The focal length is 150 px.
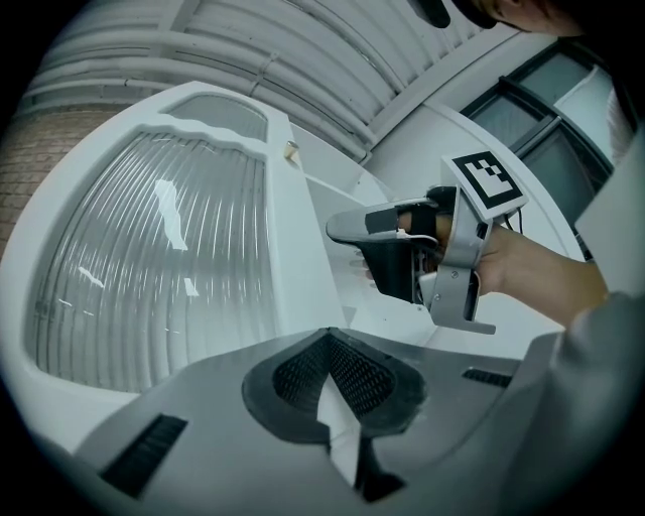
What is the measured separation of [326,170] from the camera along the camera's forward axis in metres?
0.56

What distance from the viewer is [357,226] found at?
133mm

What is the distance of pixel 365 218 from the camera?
129 mm

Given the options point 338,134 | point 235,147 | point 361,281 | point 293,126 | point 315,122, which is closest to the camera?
point 235,147

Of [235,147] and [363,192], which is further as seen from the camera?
[363,192]

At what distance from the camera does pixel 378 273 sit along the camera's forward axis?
166 mm

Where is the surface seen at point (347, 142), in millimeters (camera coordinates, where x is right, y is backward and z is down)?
(165, -989, -865)

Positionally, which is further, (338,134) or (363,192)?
(338,134)

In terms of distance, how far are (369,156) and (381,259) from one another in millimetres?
1350

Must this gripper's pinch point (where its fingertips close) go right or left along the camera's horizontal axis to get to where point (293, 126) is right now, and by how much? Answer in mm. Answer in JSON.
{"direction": "left", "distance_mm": 107}

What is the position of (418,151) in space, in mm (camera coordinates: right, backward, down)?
(737, -949, -830)

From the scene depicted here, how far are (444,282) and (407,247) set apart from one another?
51 millimetres

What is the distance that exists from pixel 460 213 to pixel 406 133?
5.001 ft

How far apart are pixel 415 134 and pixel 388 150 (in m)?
0.28

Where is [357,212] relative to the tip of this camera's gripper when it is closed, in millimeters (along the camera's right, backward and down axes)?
(21, -23, -94)

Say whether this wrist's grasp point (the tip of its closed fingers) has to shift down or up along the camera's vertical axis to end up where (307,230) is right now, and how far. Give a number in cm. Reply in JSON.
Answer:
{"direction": "up", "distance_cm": 8.1}

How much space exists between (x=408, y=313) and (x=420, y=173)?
1.06 m

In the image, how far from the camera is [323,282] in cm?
14.1

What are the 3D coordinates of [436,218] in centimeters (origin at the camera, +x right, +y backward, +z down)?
(9.3, -10.9, -3.2)

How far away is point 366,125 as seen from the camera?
1.19 m

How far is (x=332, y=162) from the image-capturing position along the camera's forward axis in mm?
536

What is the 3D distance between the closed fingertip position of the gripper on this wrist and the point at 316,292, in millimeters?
36

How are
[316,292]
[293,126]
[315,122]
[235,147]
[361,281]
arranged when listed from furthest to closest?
[315,122]
[361,281]
[293,126]
[235,147]
[316,292]

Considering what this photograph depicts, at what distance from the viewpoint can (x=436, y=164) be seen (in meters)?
0.85

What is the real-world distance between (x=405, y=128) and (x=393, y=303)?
149.2 centimetres

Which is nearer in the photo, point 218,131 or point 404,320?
point 218,131

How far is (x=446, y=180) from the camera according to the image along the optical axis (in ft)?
0.33
